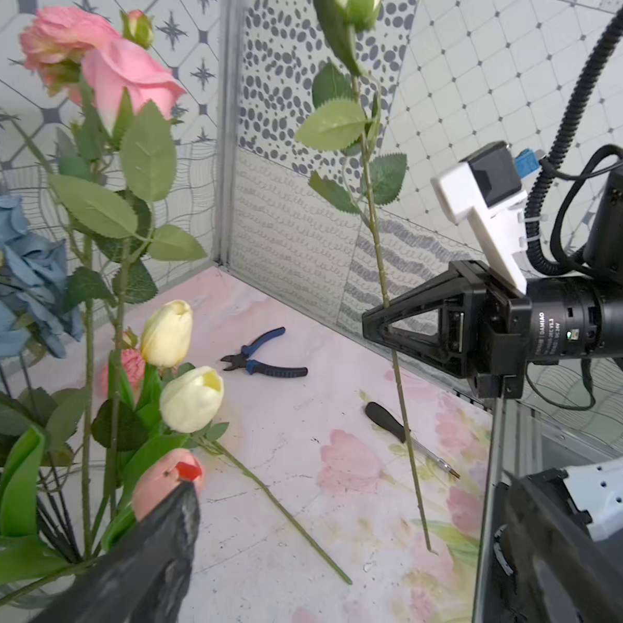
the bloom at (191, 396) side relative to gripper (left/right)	left
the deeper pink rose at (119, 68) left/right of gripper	left
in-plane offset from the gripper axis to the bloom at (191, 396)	102 millimetres left, 62 millimetres down
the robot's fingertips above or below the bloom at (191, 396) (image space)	below
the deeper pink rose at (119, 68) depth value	208 millimetres
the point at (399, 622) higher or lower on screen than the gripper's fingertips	lower
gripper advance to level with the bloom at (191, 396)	110 millimetres
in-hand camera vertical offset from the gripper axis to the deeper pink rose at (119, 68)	111 millimetres up
